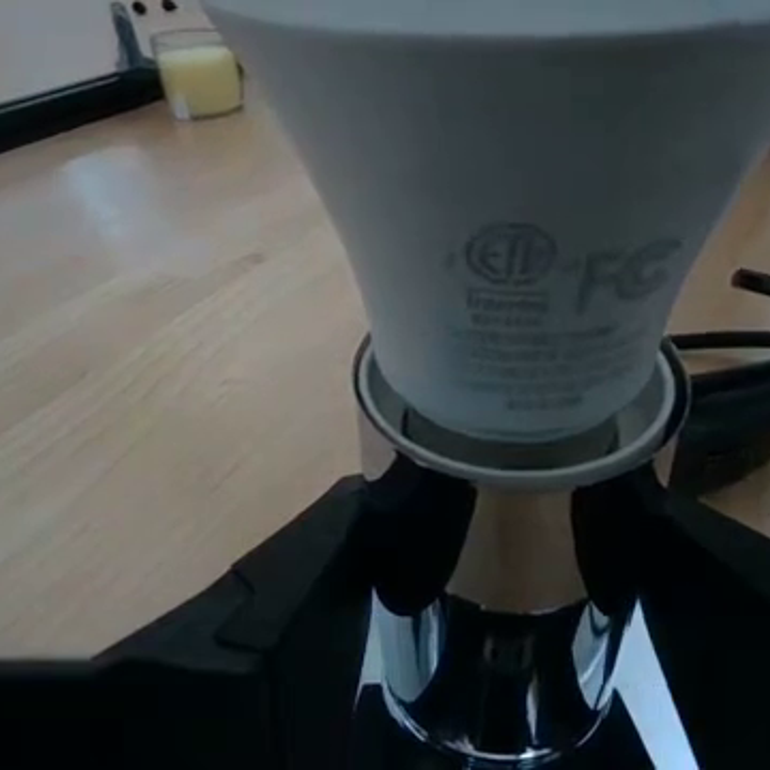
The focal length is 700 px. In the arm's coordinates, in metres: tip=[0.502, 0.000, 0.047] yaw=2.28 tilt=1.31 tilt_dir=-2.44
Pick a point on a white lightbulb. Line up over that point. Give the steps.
White lightbulb: at (540, 193)
Spot straight below the gripper: (476, 685)
Gap right in the image ~ -0.006 m, ignoring height (the point only appears right of the landing spot because of the viewpoint)
Gap up in the image ~ -0.028 m, ignoring height (the point only appears above the landing spot because of the viewpoint)
Image right, in the arm's axes = (cos(yaw), sin(yaw)) = (cos(2.28), sin(2.28)) = (-0.651, 0.759)
Image up, in the arm's axes = (-sin(yaw), cos(yaw)) = (-0.759, -0.651)
Move = gap right * image right + gap up * image up = -0.006 * (-0.651, 0.759) + (-0.028) * (-0.759, -0.651) = (0.025, 0.014) m
Target = tip + move = (0.502, 0.000) + (0.025, 0.014) = (0.527, 0.014) m
Distance to move = sqrt(0.025**2 + 0.014**2) = 0.029 m
Lined up to begin with (within 0.02 m)? 0.029 >= 0.02, so no
